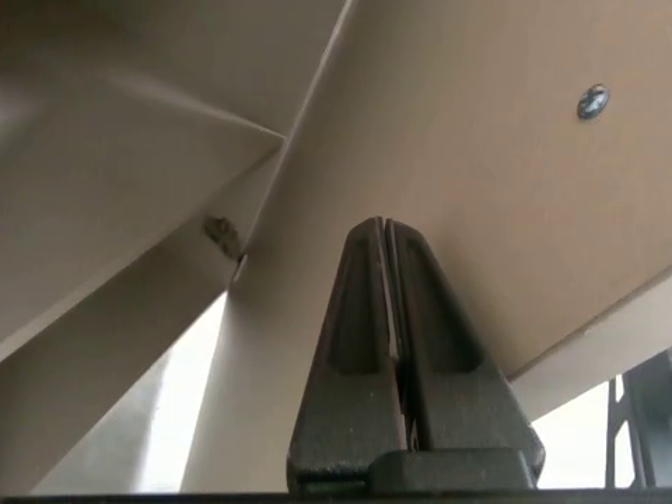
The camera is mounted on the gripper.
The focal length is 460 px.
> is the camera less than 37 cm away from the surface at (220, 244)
No
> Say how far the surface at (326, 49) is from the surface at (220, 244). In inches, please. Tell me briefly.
The distance of the surface at (326, 49) from the surface at (220, 244) is about 11.5 in.
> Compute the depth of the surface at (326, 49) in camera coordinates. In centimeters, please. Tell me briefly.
The distance from the camera to the surface at (326, 49) is 40.5 cm.
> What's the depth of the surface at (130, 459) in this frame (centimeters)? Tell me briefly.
The surface at (130, 459) has a depth from the camera of 60.4 cm.
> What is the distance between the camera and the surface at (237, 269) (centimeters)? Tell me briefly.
From the viewpoint of this photo, the surface at (237, 269) is 60.2 cm away.
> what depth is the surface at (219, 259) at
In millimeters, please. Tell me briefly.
The distance between the lens and the surface at (219, 259) is 617 mm.
